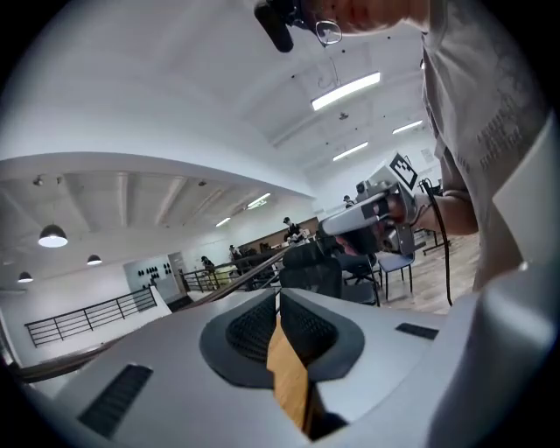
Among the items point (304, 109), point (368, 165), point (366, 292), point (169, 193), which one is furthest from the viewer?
point (368, 165)

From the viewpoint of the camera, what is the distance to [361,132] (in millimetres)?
3362

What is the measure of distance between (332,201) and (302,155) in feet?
7.375

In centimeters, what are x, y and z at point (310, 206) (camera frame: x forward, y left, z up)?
(559.1, -139.2, 79.2)

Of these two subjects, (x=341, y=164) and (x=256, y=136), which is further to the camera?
(x=341, y=164)

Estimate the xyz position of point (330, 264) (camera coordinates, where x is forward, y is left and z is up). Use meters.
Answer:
(0.869, -0.367, -0.284)

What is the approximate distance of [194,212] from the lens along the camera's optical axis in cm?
491.1

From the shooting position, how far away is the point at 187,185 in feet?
10.844

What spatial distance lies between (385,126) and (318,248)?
5.324 m

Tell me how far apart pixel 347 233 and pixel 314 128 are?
380.3 centimetres

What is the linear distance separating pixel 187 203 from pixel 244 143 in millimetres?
3521

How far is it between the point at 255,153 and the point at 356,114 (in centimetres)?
303.8

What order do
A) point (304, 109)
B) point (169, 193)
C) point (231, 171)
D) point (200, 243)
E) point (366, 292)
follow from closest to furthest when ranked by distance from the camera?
1. point (366, 292)
2. point (231, 171)
3. point (304, 109)
4. point (169, 193)
5. point (200, 243)

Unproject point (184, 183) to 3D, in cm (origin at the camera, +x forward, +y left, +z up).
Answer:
(308.3, 256.4, 112.4)

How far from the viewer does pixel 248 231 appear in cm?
580.3

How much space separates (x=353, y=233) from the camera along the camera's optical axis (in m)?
0.190

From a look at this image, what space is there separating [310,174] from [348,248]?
18.774ft

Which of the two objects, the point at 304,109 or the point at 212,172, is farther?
the point at 304,109

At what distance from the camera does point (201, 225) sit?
5696 mm

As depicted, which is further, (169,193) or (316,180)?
(316,180)

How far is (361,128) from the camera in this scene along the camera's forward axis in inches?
124.22

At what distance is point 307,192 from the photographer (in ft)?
14.396

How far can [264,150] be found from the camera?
2.575 metres
